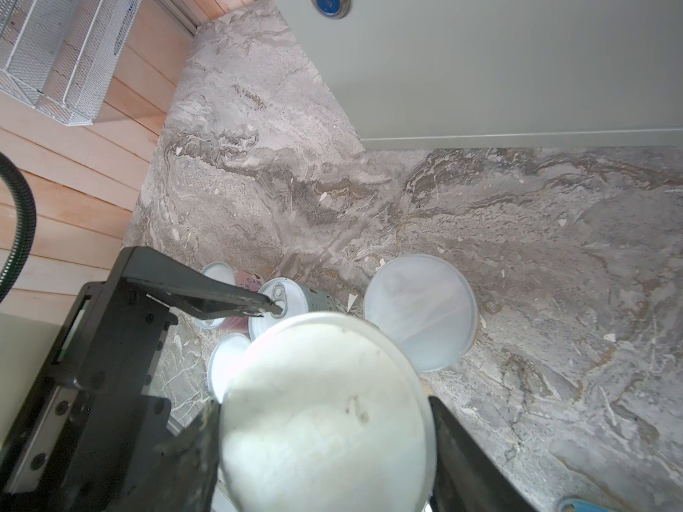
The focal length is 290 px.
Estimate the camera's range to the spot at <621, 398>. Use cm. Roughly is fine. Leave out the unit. 22
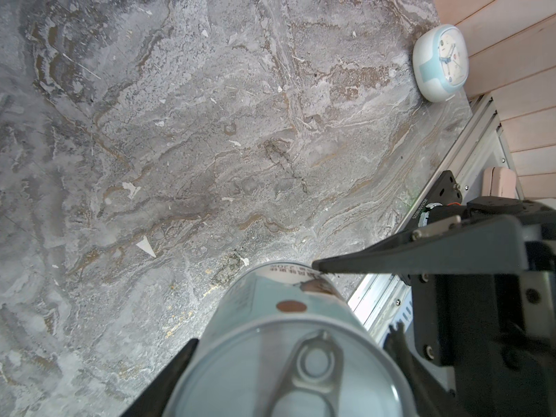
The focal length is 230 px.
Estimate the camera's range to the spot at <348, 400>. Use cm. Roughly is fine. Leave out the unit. 7
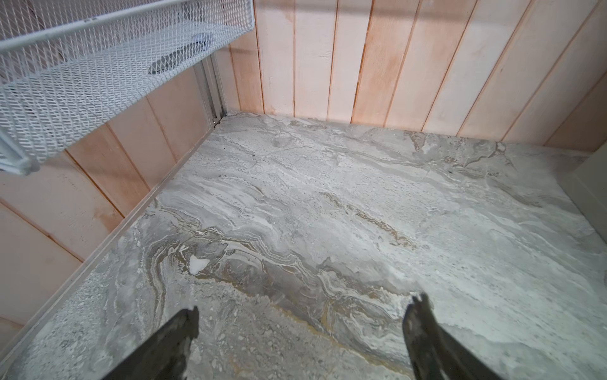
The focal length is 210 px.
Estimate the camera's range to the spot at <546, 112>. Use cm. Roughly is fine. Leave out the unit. 35
